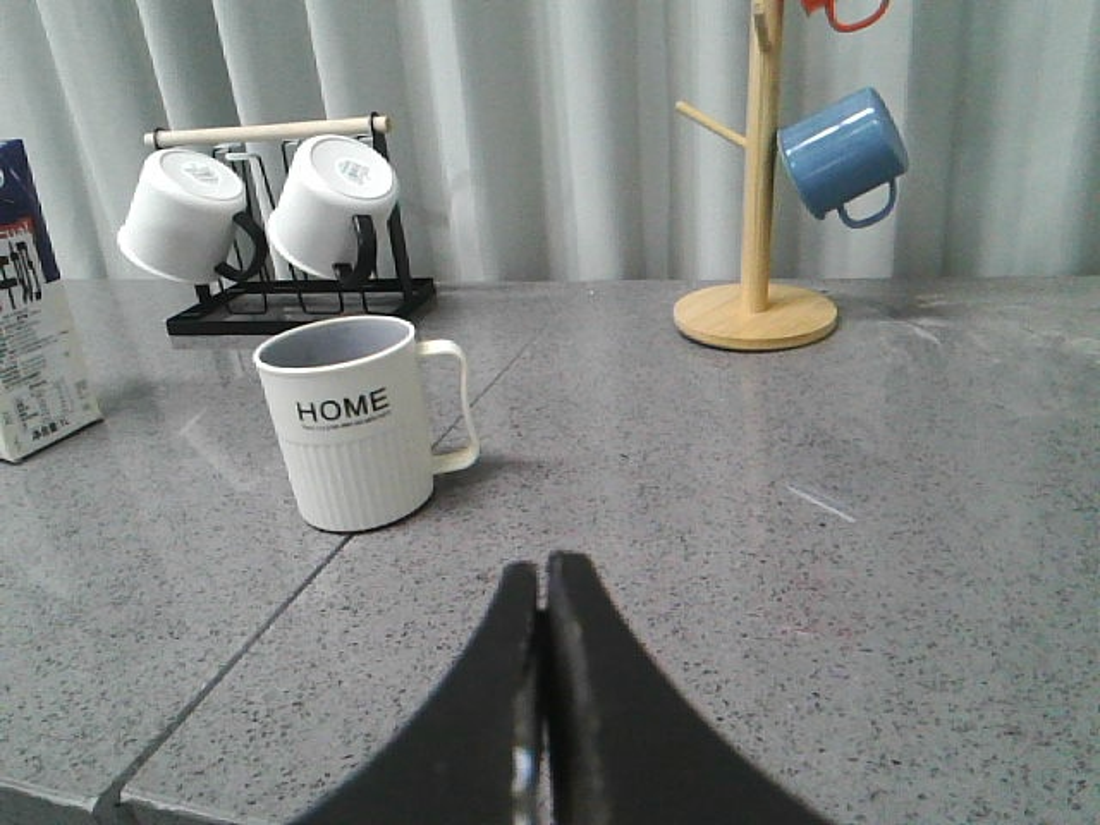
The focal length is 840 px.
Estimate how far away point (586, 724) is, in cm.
7.6
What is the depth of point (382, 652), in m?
0.363
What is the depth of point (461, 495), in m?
0.477
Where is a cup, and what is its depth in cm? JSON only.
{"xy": [341, 378], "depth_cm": 41.0}
